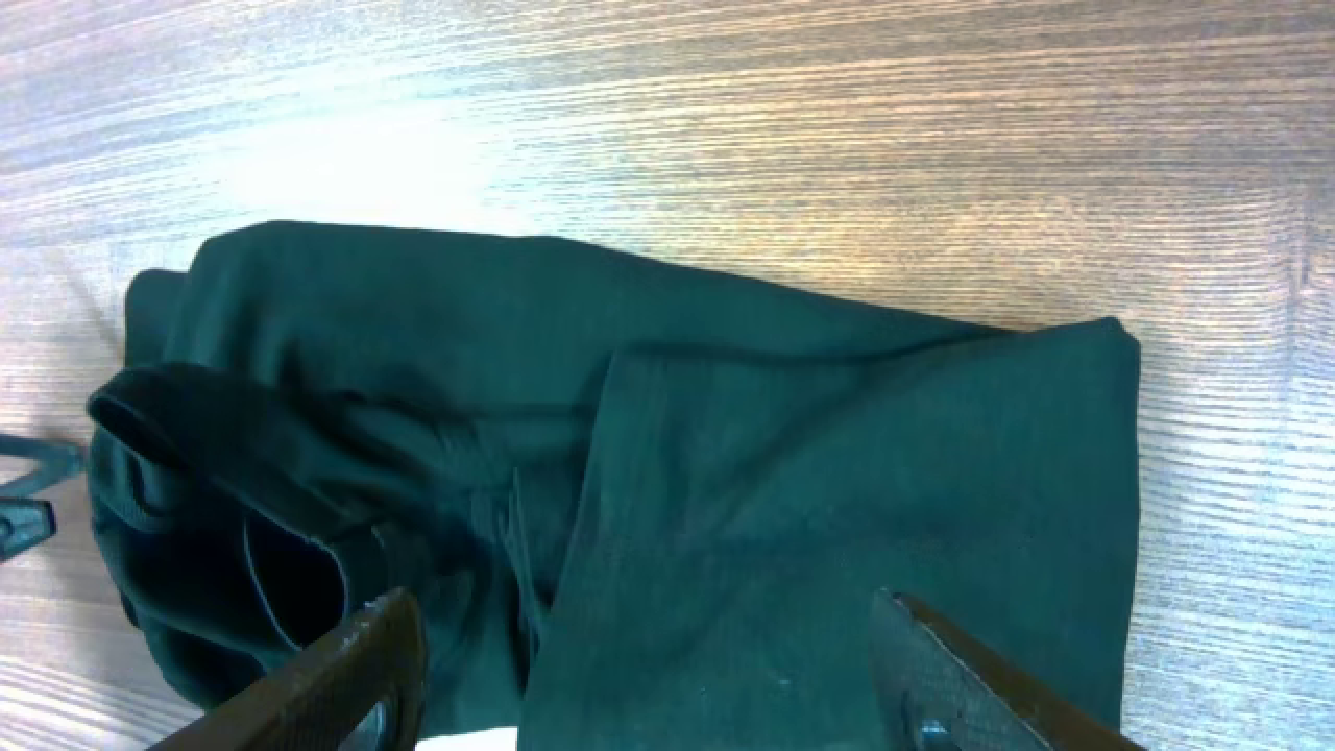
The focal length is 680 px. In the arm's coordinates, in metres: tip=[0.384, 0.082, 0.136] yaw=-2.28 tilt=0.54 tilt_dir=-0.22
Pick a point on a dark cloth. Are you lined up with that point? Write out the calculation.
Dark cloth: pixel (641, 451)
Spot straight below the gripper: (766, 502)
Error right in the image ≈ -0.041 m
Error up in the image ≈ 0.015 m
Image right, in the arm's axes = (cos(yaw), sin(yaw)) = (cos(-2.28), sin(-2.28)) = (-0.651, -0.759)
Image up, in the arm's axes = (-sin(yaw), cos(yaw)) = (0.759, -0.651)
Move = error right × image right + error up × image up = -0.041 × (-0.651, -0.759) + 0.015 × (0.759, -0.651) = (0.038, 0.021) m
Goal = tip + move = (0.384, 0.082) + (0.038, 0.021) = (0.422, 0.103) m
Length of the move = √(0.038² + 0.021²) = 0.043 m
Lined up (within 0.02 m)? 0.043 ≥ 0.02, so no
